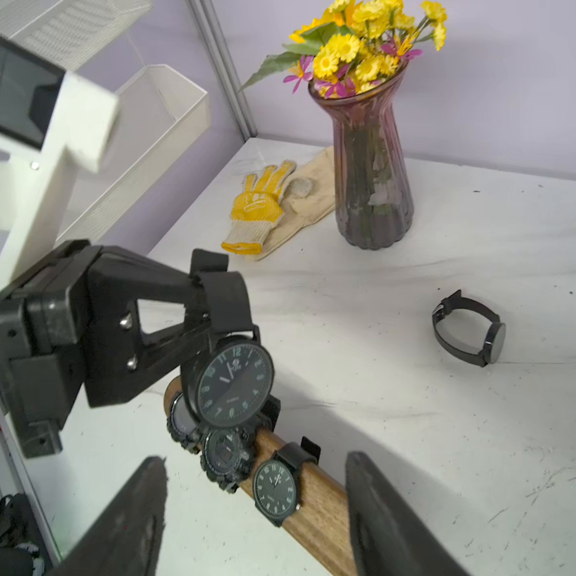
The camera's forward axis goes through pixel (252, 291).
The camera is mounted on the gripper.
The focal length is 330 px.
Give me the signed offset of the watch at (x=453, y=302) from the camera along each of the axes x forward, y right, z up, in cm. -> (36.9, 22.8, -1.9)
